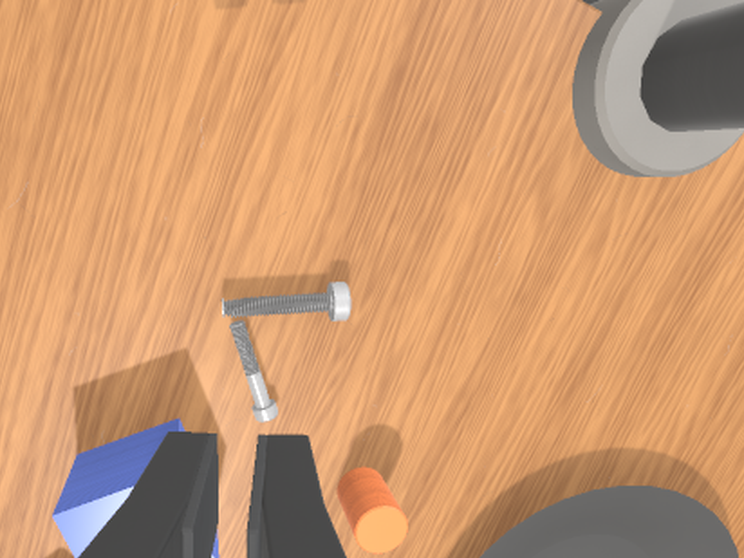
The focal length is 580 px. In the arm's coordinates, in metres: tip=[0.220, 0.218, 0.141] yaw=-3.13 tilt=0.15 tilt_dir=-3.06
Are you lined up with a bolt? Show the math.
Bolt: at (253, 374)
Spot straight below the gripper: (215, 306)
Offset right in the image ≈ 0.019 m
Offset up in the image ≈ -0.033 m
Image right, in the arm's axes = (cos(yaw), sin(yaw)) = (cos(-3.13), sin(-3.13)) = (-1.000, -0.012)
Image up, in the arm's axes = (-sin(yaw), cos(yaw)) = (0.012, -1.000)
Move = offset right · image right + offset up · image up = 0.019 · (-1.000, -0.012) + (-0.033) · (0.012, -1.000) = (-0.019, 0.033) m
New position = tip + move = (0.220, 0.218) + (-0.019, 0.033) = (0.201, 0.251) m
Length of the move = √((-0.019)² + 0.033²) = 0.038 m
Lined up (within 0.02 m)? 0.038 ≥ 0.02, so no
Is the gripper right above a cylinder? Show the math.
Cylinder: at (371, 510)
Spot straight below the gripper: (215, 306)
Offset right in the image ≈ 0.074 m
Offset up in the image ≈ -0.095 m
Image right, in the arm's axes = (cos(yaw), sin(yaw)) = (cos(-3.13), sin(-3.13)) = (-1.000, -0.012)
Image up, in the arm's axes = (-sin(yaw), cos(yaw)) = (0.012, -1.000)
Move = offset right · image right + offset up · image up = 0.074 · (-1.000, -0.012) + (-0.095) · (0.012, -1.000) = (-0.075, 0.094) m
New position = tip + move = (0.220, 0.218) + (-0.075, 0.094) = (0.145, 0.312) m
Length of the move = √((-0.075)² + 0.094²) = 0.120 m
Lined up (within 0.02 m)? 0.120 ≥ 0.02, so no
